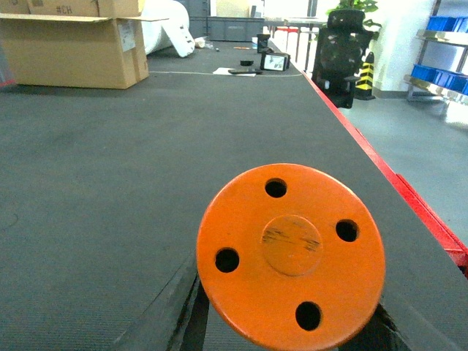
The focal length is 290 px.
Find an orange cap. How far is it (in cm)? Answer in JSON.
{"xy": [291, 252], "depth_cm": 6.8}
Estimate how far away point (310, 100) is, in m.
1.071
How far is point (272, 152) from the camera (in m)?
0.697
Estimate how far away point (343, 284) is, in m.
0.066
